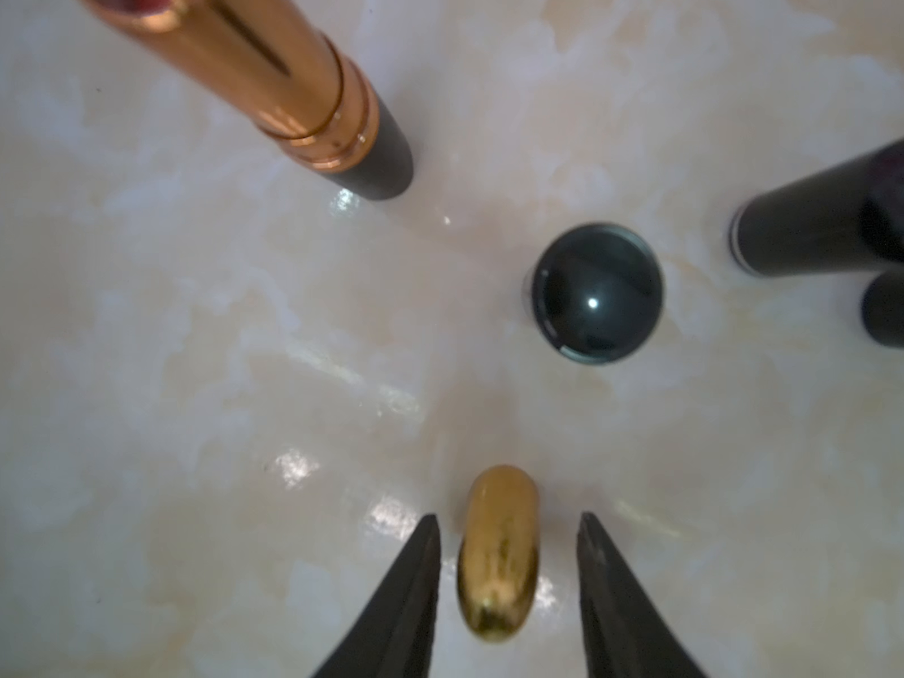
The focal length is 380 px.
Q: Please work out how wide the gold cap at (498, 564) is.
A: 0.016 m
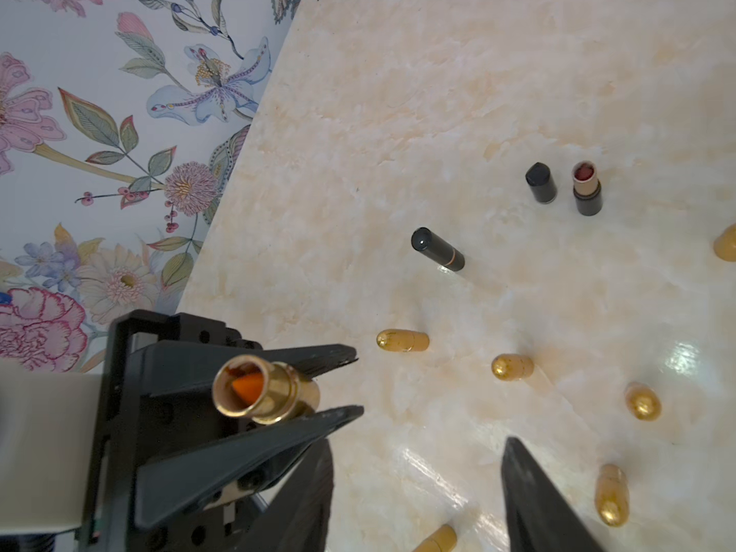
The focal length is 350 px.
Q: Please work out how wide the gold lipstick at (265, 392) is.
1: 0.003 m
2: 0.006 m
3: 0.012 m
4: 0.022 m
A: 4
